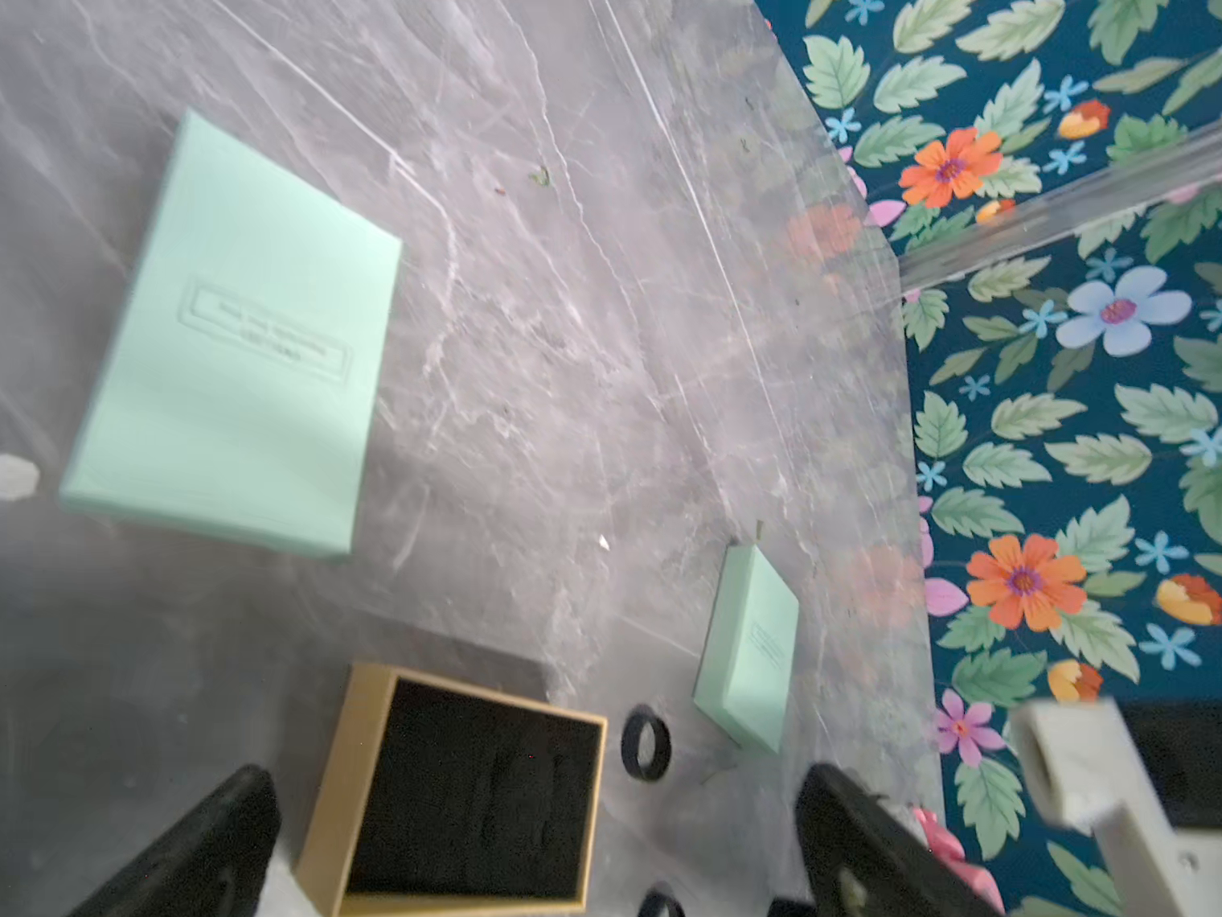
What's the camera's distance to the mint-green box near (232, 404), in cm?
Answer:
10.9 centimetres
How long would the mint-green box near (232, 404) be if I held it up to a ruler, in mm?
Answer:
77 millimetres
